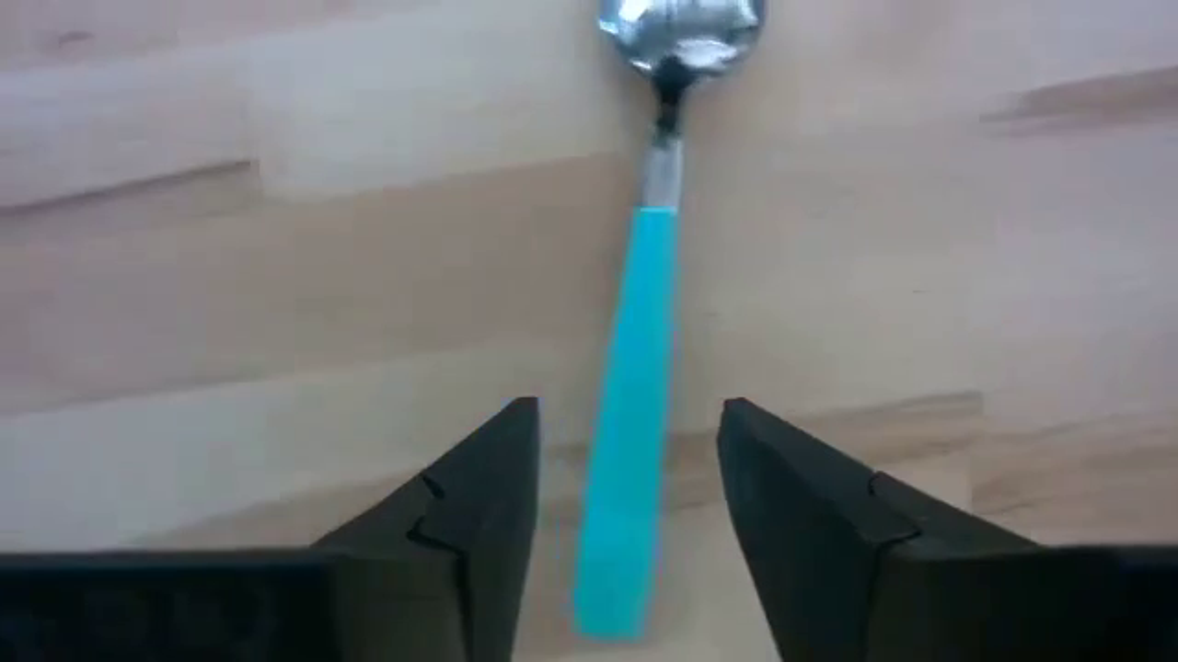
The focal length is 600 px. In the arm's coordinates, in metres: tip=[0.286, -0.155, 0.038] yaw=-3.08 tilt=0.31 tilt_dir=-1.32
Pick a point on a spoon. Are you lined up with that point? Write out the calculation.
Spoon: at (634, 350)
Where the gripper would land: (639, 394)
Offset right in the picture ~ -0.001 m
Offset up in the picture ~ 0.011 m
Picture right, in the arm's axes = (cos(yaw), sin(yaw)) = (cos(-3.08), sin(-3.08)) = (-0.998, -0.062)
Picture up, in the arm's axes = (-sin(yaw), cos(yaw)) = (0.062, -0.998)
Move = offset right * picture right + offset up * picture up = -0.001 * (-0.998, -0.062) + 0.011 * (0.062, -0.998) = (0.002, -0.011) m
Target = tip + move = (0.286, -0.155) + (0.002, -0.011) = (0.288, -0.166) m
Length of the move = sqrt(0.002**2 + (-0.011)**2) = 0.011 m
Lined up (within 0.02 m)? 0.011 < 0.02, so yes
